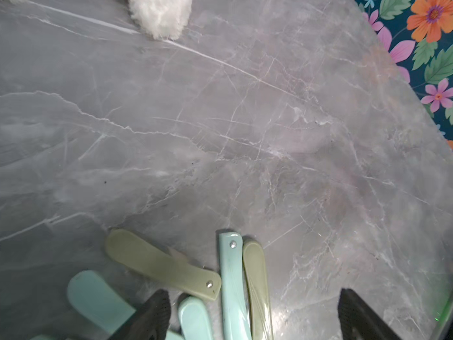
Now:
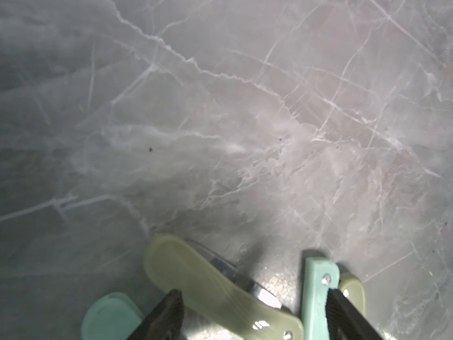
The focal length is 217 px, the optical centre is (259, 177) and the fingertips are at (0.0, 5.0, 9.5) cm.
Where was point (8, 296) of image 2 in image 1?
[18, 281]
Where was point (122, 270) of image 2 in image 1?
[91, 257]
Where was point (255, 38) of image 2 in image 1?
[168, 108]
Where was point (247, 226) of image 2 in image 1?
[175, 219]
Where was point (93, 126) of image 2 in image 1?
[67, 174]
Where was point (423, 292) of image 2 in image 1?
[316, 248]
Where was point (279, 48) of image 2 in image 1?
[185, 110]
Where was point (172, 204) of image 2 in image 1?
[122, 212]
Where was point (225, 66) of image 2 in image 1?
[150, 127]
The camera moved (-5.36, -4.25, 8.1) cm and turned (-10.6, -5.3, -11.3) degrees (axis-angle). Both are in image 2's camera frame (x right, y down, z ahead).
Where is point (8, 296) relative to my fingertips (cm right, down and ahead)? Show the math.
Match in image 1: (18, 281)
Lens distortion: small
With the camera's turn undone = (18, 281) rotated by (10.6, 5.3, 11.3) degrees = (58, 189)
Disparity in y = 189 - 296 = -107 px
Pixels from centre = 189 - 177 = 12 px
Depth = (focal length * move down - pixels from centre * move ahead) / disparity = (217 * (-4.25) - 12 * 8.1) / (-107) = (-922.25 - 97.2) / (-107) = -1019.45 / (-107) = 9.5 cm
Right of the camera ~ -11.1 cm
Down from the camera ~ 4.9 cm
Offset = (right, down, depth) - fingertips = (-11.1, 4.9, 9.5) - (0.0, 5.0, 9.5) = (-11.1, -0.1, 0.0) cm
Between the fingers? no
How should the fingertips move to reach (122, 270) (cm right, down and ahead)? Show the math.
Match in image 1: (91, 257)
Lens distortion: small
With the camera's turn undone = (91, 257) rotated by (10.6, 5.3, 11.3) degrees = (119, 182)
Disparity in y = 182 - 270 = -88 px
Pixels from centre = 182 - 177 = 5 px
Depth = (focal length * move down - pixels from centre * move ahead) / disparity = (217 * (-4.25) - 5 * 8.1) / (-88) = (-922.25 - 40.5) / (-88) = -962.75 / (-88) = 10.9 cm
Right of the camera ~ -6.9 cm
Down from the camera ~ 4.4 cm
Offset = (right, down, depth) - fingertips = (-6.9, 4.4, 10.9) - (0.0, 5.0, 9.5) = (-6.9, -0.6, 1.4) cm
Between the fingers? no
